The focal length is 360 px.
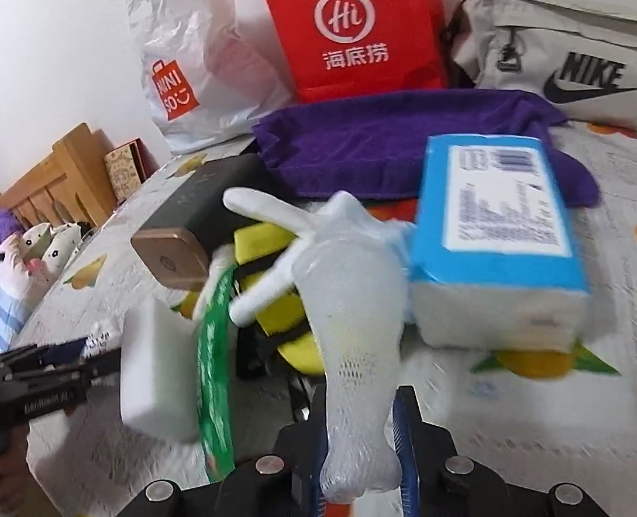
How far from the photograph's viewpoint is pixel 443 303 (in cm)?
16.5

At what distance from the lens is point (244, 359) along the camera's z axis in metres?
0.205

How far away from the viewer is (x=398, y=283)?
14.9 centimetres

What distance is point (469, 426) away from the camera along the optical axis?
0.151 m

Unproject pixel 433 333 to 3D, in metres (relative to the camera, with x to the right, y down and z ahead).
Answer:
(0.062, 0.040, 0.183)

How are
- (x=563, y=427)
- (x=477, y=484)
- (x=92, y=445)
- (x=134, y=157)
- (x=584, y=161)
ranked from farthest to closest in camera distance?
1. (x=134, y=157)
2. (x=584, y=161)
3. (x=92, y=445)
4. (x=563, y=427)
5. (x=477, y=484)

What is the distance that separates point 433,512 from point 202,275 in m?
0.257

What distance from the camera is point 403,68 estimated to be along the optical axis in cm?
44.5

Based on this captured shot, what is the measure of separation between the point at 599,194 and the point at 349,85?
378mm

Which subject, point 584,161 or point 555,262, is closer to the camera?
point 555,262

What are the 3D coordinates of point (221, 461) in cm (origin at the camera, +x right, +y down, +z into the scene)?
(-5.0, 9.5, 15.0)

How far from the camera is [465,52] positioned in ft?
1.359

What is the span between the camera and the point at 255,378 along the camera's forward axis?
212 mm

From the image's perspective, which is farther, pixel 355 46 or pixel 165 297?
pixel 355 46

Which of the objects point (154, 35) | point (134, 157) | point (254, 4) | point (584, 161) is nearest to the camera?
point (584, 161)

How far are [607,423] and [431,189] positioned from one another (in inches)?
6.65

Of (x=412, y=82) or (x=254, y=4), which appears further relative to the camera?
(x=254, y=4)

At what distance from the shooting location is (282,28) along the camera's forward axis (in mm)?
469

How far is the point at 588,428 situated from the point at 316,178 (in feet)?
0.944

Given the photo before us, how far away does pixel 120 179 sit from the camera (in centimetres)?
93.2

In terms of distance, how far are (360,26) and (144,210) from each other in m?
0.398

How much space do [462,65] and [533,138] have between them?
0.269 metres

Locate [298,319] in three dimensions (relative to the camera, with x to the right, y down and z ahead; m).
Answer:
(-0.011, 0.033, 0.196)
